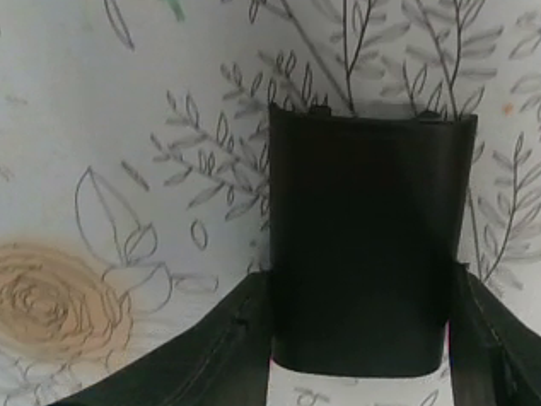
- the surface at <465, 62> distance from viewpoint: 5 inches
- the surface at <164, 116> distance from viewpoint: 5 inches
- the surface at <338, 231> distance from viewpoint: 5 inches
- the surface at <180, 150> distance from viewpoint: 5 inches
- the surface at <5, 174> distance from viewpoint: 6 inches
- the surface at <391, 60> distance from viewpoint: 5 inches
